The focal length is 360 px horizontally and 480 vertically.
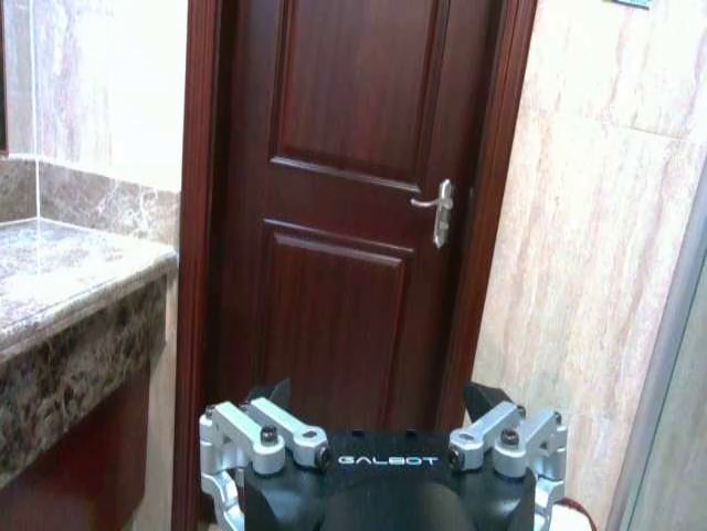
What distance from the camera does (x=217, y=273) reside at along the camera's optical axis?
97.3 cm

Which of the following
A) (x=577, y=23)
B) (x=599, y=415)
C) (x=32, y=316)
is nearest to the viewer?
(x=32, y=316)

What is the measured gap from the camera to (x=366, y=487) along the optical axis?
0.377 feet

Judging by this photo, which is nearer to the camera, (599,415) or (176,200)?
(176,200)

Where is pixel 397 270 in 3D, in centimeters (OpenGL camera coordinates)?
(11.3, 0.1, -100.9)

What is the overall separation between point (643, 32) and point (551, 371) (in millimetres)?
634

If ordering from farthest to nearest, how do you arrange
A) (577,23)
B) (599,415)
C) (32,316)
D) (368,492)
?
(599,415), (577,23), (32,316), (368,492)

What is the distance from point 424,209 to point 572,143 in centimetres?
37.1

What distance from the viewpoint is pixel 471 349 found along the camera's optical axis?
2.998 ft

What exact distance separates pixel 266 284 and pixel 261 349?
14.6 centimetres

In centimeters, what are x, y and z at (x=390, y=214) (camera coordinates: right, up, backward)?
(9.3, 11.7, -98.7)

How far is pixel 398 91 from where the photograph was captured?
0.94m

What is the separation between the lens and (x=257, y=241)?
1.00 metres

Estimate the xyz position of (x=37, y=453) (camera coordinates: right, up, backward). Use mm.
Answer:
(-497, -212, -561)

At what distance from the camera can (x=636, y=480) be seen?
951 millimetres

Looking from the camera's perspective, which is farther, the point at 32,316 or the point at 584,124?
the point at 584,124

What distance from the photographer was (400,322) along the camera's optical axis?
40.62 inches

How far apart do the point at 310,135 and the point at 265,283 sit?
0.33 meters

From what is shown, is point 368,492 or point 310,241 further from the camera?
point 310,241

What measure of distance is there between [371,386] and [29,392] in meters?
0.76

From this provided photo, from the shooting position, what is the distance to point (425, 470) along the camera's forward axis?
120mm

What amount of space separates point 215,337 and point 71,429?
14.87 inches

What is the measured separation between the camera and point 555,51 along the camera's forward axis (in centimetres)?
82.6
